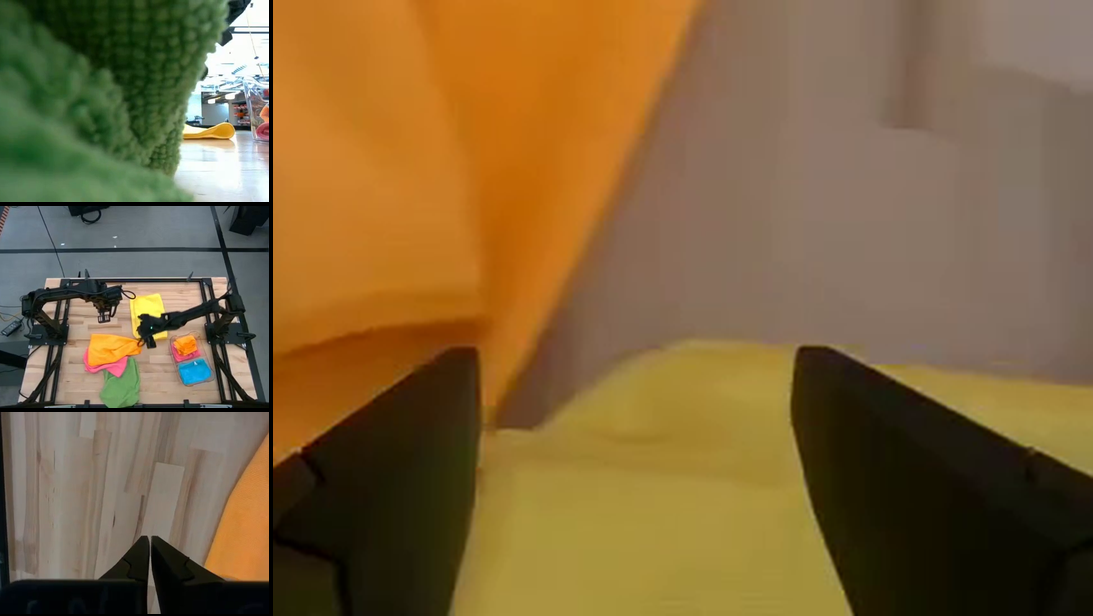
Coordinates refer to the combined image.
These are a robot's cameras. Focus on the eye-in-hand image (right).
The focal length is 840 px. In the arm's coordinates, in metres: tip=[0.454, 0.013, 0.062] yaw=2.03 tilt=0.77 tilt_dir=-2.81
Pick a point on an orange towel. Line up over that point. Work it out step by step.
Orange towel: at (348, 75)
Going straight down, the gripper lands at: (587, 449)
Error right in the image ~ -0.049 m
Error up in the image ~ 0.062 m
Image right, in the arm's axes = (cos(yaw), sin(yaw)) = (cos(2.03), sin(2.03)) = (-0.443, 0.896)
Image up, in the arm's axes = (-sin(yaw), cos(yaw)) = (-0.896, -0.443)
Move = error right * image right + error up * image up = -0.049 * (-0.443, 0.896) + 0.062 * (-0.896, -0.443) = (-0.034, -0.071) m
Goal = tip + move = (0.454, 0.013) + (-0.034, -0.071) = (0.420, -0.058) m
Distance to move = sqrt((-0.034)**2 + (-0.071)**2) = 0.079 m
Lined up already (within 0.02 m)? 0.079 >= 0.02, so no
